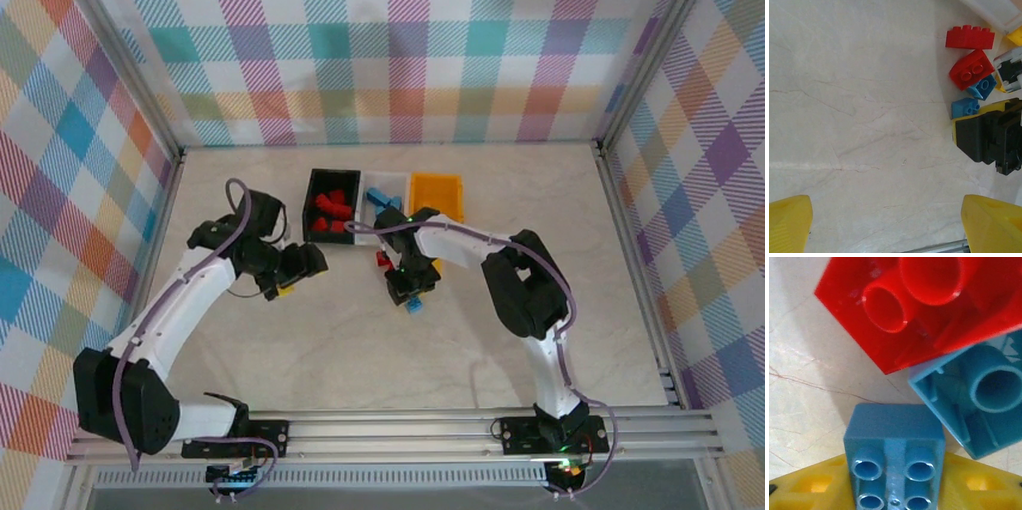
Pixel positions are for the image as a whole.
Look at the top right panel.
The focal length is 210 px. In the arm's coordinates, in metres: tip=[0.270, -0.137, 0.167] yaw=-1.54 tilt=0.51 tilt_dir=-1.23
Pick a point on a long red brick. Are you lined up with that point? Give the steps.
Long red brick: pixel (969, 38)
Where the gripper would land: (819, 123)
Gap right in the picture ≈ 0.170 m
Gap up in the picture ≈ 0.088 m
Picture right, in the arm's axes = (cos(yaw), sin(yaw)) = (cos(-1.54), sin(-1.54)) = (0.031, -1.000)
Picture up, in the arm's axes = (-sin(yaw), cos(yaw)) = (1.000, 0.031)
Move = gap right · picture right + gap up · picture up = 0.170 · (0.031, -1.000) + 0.088 · (1.000, 0.031) = (0.093, -0.167) m
New position = tip + move = (0.270, -0.137) + (0.093, -0.167) = (0.363, -0.304) m
Distance to move = √(0.093² + (-0.167)²) = 0.191 m
Lined up (within 0.02 m)? 0.191 ≥ 0.02, so no
